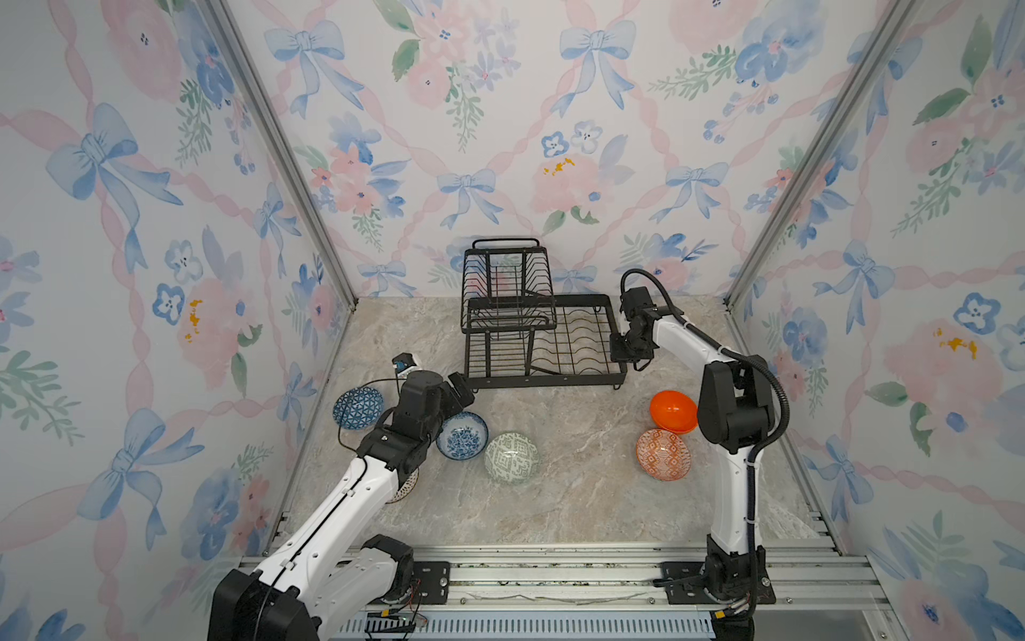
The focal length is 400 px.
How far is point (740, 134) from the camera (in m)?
0.881
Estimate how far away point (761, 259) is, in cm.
109.4
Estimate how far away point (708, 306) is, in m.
1.209
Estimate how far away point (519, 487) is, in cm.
87.3
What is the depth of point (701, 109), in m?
0.843
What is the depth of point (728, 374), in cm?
58.8
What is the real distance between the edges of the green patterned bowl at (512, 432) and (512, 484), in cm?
11.0
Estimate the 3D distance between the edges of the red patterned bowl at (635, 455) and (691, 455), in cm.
11.8
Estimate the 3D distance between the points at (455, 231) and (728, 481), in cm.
84.7
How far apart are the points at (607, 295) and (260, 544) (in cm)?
102.2
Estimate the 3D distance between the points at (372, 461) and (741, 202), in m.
1.032
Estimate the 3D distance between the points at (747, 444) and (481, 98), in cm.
82.2
